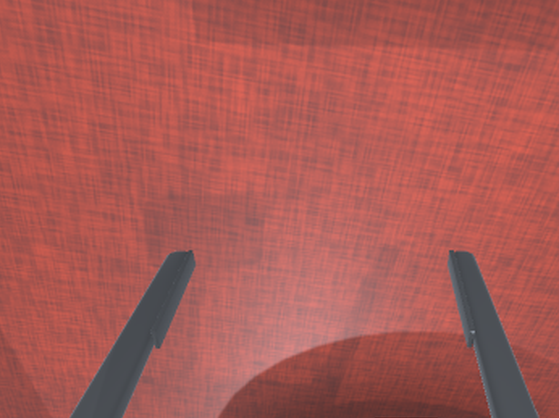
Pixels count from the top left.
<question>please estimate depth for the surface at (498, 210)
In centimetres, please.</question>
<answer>17.9cm, roughly.</answer>
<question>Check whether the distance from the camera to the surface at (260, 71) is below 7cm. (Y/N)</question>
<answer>N</answer>
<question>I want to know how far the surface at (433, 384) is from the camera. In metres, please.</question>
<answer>The depth is 0.243m.</answer>
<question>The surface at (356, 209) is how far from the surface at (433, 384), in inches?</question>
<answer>Just about 4.7in.</answer>
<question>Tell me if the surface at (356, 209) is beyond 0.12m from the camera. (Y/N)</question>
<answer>Y</answer>
